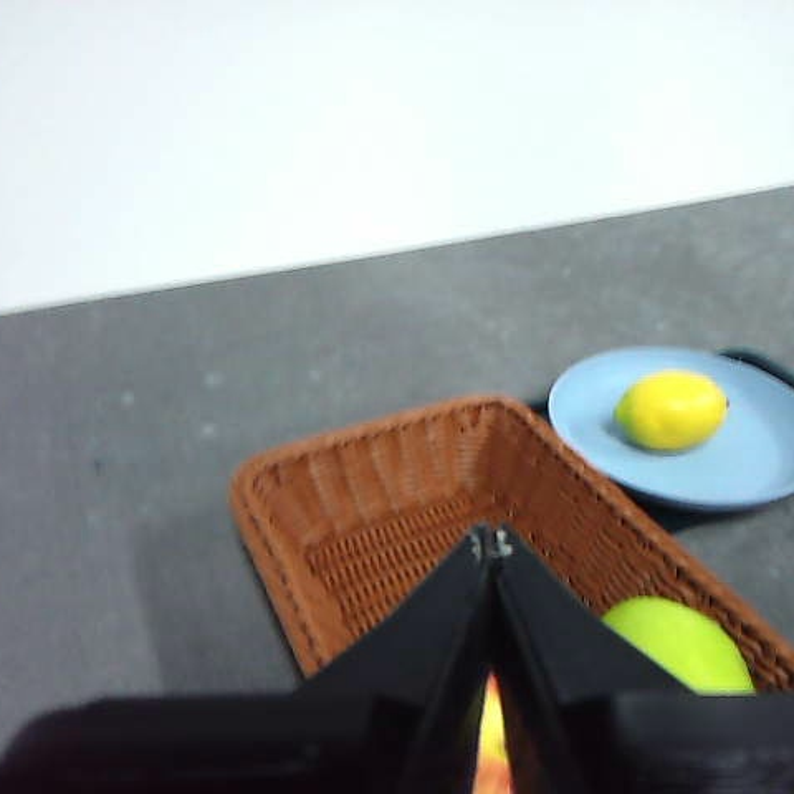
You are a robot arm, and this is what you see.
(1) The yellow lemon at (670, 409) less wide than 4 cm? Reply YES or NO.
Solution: NO.
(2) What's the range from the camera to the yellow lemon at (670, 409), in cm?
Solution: ~52.4 cm.
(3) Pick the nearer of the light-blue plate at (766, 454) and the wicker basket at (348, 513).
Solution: The wicker basket.
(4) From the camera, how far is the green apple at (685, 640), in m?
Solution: ~0.318 m.
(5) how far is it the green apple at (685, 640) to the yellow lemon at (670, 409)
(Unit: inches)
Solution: ~9.1 in.
